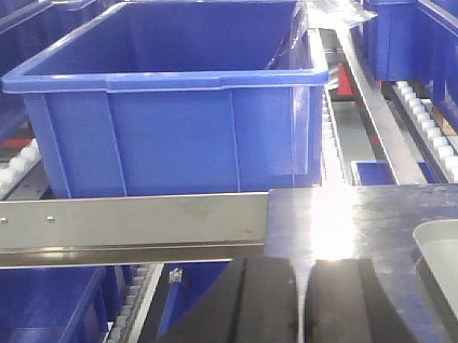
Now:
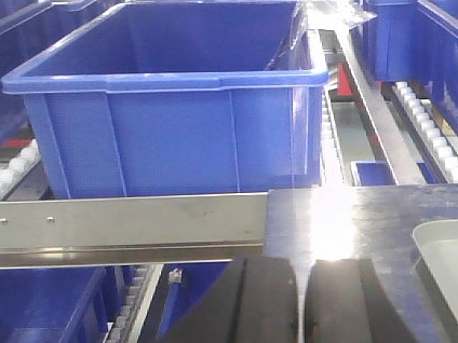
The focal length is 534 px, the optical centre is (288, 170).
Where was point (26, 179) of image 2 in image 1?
[26, 179]
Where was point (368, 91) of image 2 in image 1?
[369, 90]
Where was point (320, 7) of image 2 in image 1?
[320, 6]
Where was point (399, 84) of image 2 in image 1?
[399, 84]
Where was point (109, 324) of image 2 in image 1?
[109, 323]
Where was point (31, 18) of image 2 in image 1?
[31, 18]
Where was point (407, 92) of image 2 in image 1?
[408, 91]
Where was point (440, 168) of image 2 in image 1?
[440, 168]
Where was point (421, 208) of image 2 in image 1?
[422, 208]
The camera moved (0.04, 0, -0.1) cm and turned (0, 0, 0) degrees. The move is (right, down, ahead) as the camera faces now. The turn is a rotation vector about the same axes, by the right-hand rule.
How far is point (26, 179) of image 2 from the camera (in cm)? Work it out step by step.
Match in image 1: (26, 179)
Lens distortion: small
Without the rotation = (26, 179) rotated by (0, 0, 0) degrees = (26, 179)
Parallax in x = 26 - 26 = 0 px, too small to triangulate
Depth by eye ≈ 70.6 cm
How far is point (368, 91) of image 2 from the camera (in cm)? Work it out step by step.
Match in image 1: (369, 90)
Lens distortion: small
Without the rotation = (369, 90) rotated by (0, 0, 0) degrees = (369, 90)
Parallax in x = 369 - 368 = 1 px, too small to triangulate
Depth by eye ≈ 95.0 cm
